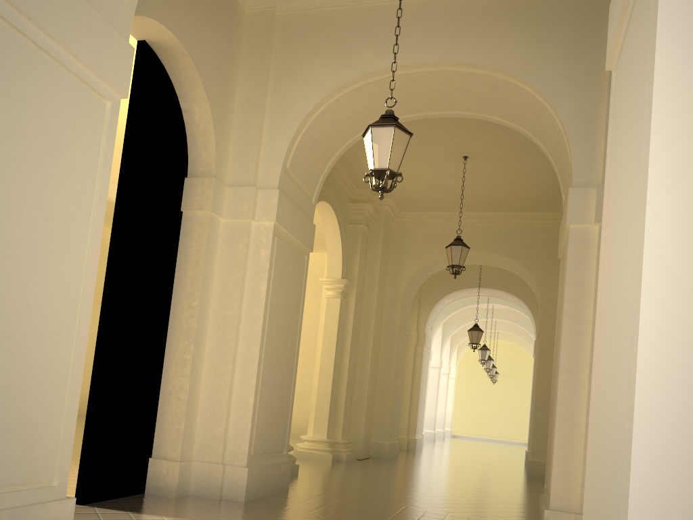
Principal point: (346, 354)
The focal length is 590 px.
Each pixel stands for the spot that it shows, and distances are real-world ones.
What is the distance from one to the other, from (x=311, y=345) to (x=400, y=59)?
564 inches

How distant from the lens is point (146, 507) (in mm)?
6436

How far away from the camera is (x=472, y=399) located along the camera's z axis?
1620 inches

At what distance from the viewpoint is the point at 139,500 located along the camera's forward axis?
681cm

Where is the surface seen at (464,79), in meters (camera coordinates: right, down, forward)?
(1.51, -3.52, 7.58)

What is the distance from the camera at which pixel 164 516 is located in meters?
6.06

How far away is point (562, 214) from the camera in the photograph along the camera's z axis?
14.6m

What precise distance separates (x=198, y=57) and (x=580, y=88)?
175 inches

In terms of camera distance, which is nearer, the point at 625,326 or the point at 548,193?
the point at 625,326

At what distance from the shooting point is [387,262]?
52.1ft

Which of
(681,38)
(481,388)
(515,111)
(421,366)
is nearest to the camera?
(681,38)

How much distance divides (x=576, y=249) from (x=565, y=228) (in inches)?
12.9

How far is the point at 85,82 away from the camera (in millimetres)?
4349

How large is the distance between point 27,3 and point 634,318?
13.3 feet

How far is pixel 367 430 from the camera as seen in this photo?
15.1 m

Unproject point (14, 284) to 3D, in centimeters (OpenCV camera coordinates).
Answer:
(-216, -46, 386)

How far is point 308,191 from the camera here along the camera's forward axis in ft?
28.7

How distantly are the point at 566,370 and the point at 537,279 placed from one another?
901 centimetres

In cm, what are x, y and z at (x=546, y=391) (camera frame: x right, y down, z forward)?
(492, 91, 1459)

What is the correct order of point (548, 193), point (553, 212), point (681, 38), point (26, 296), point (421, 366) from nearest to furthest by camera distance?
1. point (681, 38)
2. point (26, 296)
3. point (548, 193)
4. point (553, 212)
5. point (421, 366)

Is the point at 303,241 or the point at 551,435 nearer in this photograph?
the point at 551,435

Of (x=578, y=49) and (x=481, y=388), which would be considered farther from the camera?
(x=481, y=388)

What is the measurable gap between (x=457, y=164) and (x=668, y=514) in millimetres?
11444
